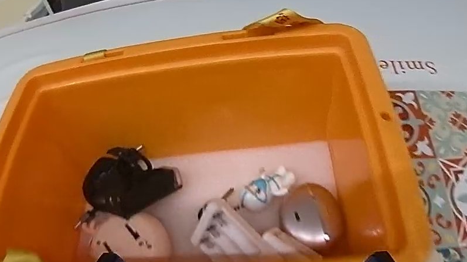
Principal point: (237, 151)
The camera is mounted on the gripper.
Q: Roughly where is the black gadget relative to the camera, in centimeters? Use x right, y down, z forward for the axes and give x, y, z.
A: (-11.2, 2.0, 32.0)
Q: Suppose the camera sits at the origin with axes x right, y down, z forward. Where, in centimeters, is the metallic mouse?
A: (5.5, 4.8, 28.4)
